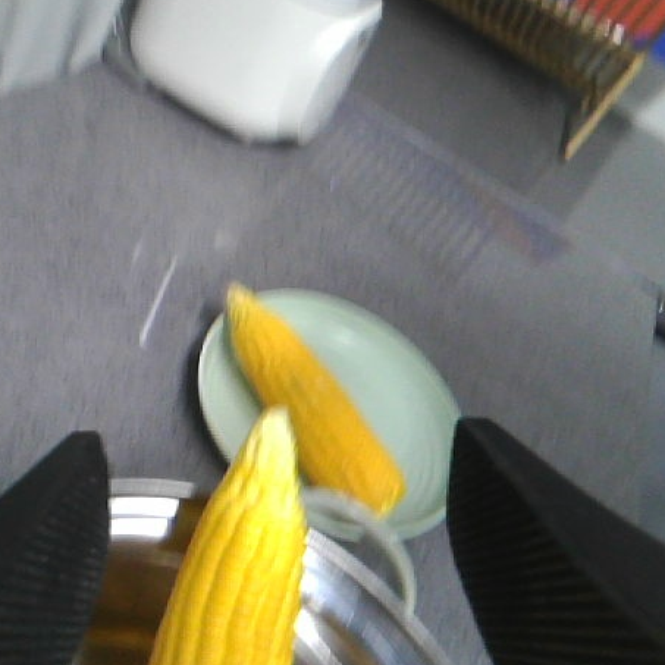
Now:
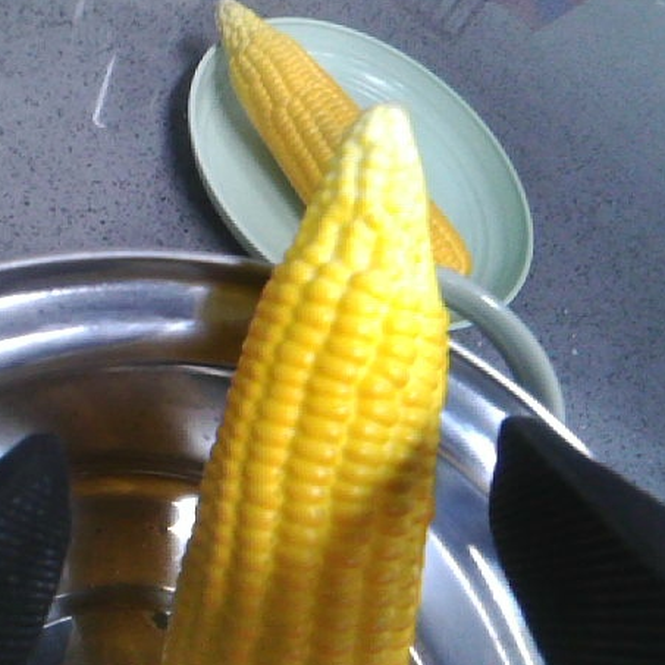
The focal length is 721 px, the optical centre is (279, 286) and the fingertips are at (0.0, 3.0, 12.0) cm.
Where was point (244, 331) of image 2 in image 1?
[190, 539]
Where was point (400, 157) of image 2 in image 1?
[275, 444]
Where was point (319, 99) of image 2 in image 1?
[293, 361]
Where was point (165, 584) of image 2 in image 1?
out of view
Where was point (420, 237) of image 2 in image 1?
[285, 488]
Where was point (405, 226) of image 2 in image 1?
[276, 483]
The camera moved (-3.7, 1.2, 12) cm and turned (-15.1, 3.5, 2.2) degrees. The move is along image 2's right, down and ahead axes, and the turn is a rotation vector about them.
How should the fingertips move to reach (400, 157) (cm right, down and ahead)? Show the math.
In image 1: (275, 444)
Lens distortion: small
Corrected for the turn = (275, 444) rotated by (15.1, -3.5, -2.2) degrees = (234, 252)
Parallax in x = 234 - 400 = -166 px
Pixels from centre = 234 - 279 = -45 px
Depth = (focal length * move right - pixels from centre * move ahead) / parallax = (721 * (-3.7) - (-45) * 12) / (-166) = (-2667.7 - (-540)) / (-166) = -2127.7 / (-166) = 12.8 cm
Right of the camera = (x - centre x) * depth / focal length = (400 - 279) * 12.8 / 721 = 2.1 cm
Down from the camera = (y - centre y) * depth / focal length = (157 - 286) * 12.8 / 721 = -2.3 cm
From the fingertips = (right, down, depth) - fingertips = (2.1, -2.3, 12.8) - (0.0, 3.0, 12.0) = (2.1, -5.3, 0.8) cm
If I closed now, would that point be between the fingertips? no
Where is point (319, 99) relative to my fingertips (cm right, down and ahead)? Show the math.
In image 1: (293, 361)
Lens distortion: small
Corrected for the turn = (293, 361) rotated by (15.1, -3.5, -2.2) degrees = (248, 170)
Parallax in x = 248 - 319 = -71 px
Pixels from centre = 248 - 279 = -31 px
Depth = (focal length * move right - pixels from centre * move ahead) / parallax = (721 * (-3.7) - (-31) * 12) / (-71) = (-2667.7 - (-372)) / (-71) = -2295.7 / (-71) = 32.3 cm
Right of the camera = (x - centre x) * depth / focal length = (319 - 279) * 32.3 / 721 = 1.8 cm
Down from the camera = (y - centre y) * depth / focal length = (99 - 286) * 32.3 / 721 = -8.4 cm
From the fingertips = (right, down, depth) - fingertips = (1.8, -8.4, 32.3) - (0.0, 3.0, 12.0) = (1.8, -11.4, 20.3) cm
If I closed now, would that point be between the fingertips? no
